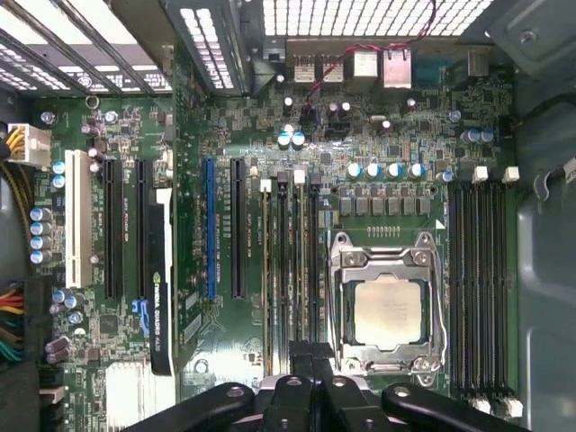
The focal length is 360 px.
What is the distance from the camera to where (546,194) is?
0.214m

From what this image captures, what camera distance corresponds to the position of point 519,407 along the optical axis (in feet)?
0.718

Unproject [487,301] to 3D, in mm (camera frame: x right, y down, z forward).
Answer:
(133, 53, 234)

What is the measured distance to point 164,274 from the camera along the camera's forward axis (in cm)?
16.5

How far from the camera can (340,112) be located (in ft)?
0.755

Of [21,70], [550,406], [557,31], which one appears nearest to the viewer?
[557,31]

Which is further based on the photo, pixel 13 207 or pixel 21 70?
pixel 13 207

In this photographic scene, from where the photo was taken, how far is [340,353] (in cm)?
23.0

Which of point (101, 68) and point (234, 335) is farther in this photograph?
point (234, 335)

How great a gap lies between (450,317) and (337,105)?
0.519 feet

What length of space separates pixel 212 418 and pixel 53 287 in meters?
0.188

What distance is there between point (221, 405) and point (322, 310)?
141 millimetres

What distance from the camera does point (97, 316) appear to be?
0.233 metres

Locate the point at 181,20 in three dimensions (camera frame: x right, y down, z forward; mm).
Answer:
(-43, -83, 146)

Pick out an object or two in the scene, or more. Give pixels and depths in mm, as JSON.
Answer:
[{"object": "CPU socket", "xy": [387, 310], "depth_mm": 229}]

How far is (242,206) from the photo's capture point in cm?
23.2

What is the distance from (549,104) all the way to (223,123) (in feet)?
0.647

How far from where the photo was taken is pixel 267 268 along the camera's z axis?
23.3 cm
